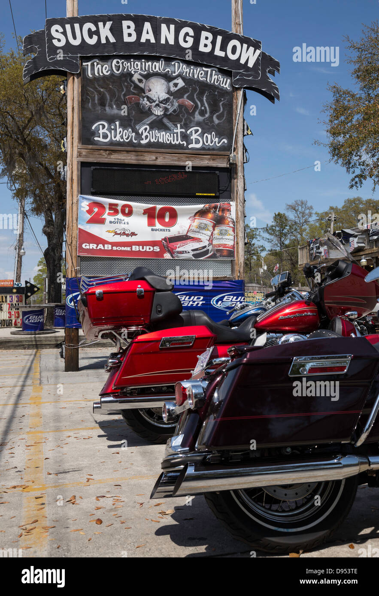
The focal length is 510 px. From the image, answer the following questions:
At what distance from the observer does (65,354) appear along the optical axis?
10820mm

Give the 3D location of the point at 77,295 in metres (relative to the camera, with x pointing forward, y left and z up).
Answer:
(10.34, 2.25, 0.05)

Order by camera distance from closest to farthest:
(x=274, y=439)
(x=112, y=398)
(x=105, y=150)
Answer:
(x=274, y=439) → (x=112, y=398) → (x=105, y=150)

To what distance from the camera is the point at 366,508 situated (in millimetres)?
3658

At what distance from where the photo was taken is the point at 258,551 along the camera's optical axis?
303 centimetres

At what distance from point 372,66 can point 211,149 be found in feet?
48.5

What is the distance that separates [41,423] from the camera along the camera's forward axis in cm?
651

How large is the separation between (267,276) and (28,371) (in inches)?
273

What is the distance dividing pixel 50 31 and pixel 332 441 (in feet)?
34.6

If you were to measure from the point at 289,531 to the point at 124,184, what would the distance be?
350 inches

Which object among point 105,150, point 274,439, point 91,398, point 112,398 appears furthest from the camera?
point 105,150

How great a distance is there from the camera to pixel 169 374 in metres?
5.25

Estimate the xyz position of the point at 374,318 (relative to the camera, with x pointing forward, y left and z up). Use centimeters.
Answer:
(531, -192, -21)

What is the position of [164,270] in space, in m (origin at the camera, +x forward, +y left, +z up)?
(10.90, 0.54, 0.59)

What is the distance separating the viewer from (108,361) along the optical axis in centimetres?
556

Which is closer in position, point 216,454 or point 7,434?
point 216,454

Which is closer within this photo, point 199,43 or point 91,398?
point 91,398

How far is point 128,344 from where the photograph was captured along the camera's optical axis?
5352mm

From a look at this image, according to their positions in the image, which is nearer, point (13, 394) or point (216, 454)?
point (216, 454)

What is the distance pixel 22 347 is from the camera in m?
17.0

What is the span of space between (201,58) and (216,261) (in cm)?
442

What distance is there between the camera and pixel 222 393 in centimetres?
289

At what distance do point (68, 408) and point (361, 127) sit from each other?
18.7 metres
